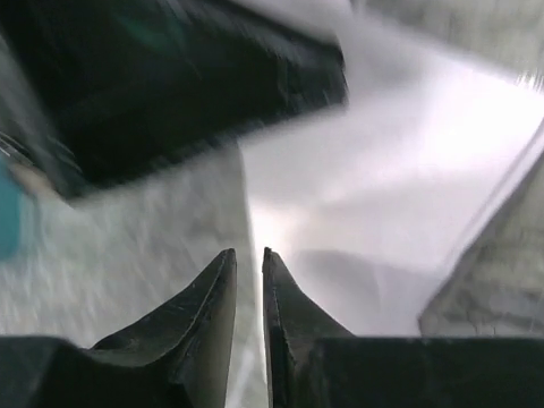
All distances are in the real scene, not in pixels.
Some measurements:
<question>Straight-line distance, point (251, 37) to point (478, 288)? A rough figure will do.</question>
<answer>The actual distance between point (251, 37) and point (478, 288) is close to 4 inches.</answer>
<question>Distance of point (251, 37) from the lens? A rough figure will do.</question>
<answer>From where the picture was taken, point (251, 37) is about 5 inches away.</answer>
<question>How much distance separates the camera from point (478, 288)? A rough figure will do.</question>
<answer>In camera coordinates, point (478, 288) has a depth of 6 inches.</answer>
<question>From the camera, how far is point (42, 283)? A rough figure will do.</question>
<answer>Point (42, 283) appears at a camera distance of 16 inches.</answer>
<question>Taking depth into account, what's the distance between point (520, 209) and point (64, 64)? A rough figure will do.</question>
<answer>The distance separating point (520, 209) and point (64, 64) is roughly 6 inches.</answer>
